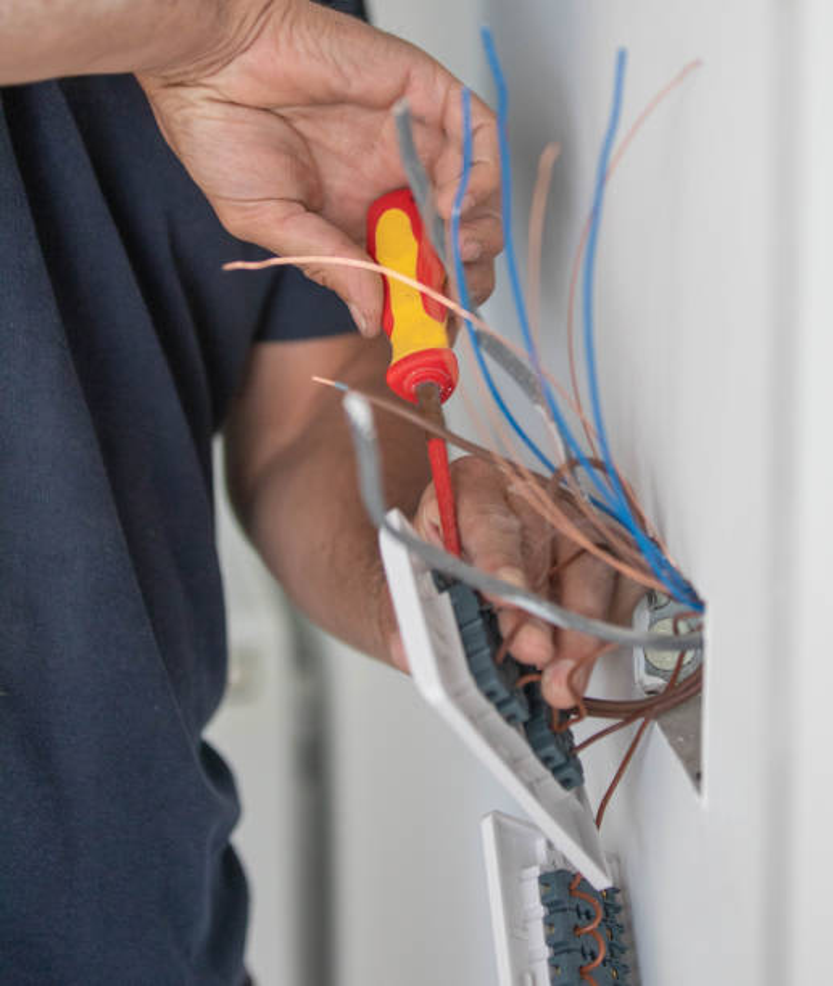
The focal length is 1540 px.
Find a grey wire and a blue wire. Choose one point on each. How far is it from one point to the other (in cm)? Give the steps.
Grey wire: pixel (469, 572), depth: about 57.7 cm
Blue wire: pixel (592, 353), depth: about 62.6 cm
Difference in the image plane: about 10.1 cm
Depth difference = 62.6 - 57.7 = 4.9 cm
Distance = sqrt(difference in the image plane^2 + depth difference^2) = sqrt(10.1^2 + 4.9^2) = 11.2 cm
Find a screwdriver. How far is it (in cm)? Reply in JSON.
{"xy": [416, 331], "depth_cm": 68.1}
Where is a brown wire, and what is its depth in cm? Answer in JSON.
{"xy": [634, 746], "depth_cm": 67.4}
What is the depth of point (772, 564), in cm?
50.3
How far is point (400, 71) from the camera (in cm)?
71.0
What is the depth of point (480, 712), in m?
0.611
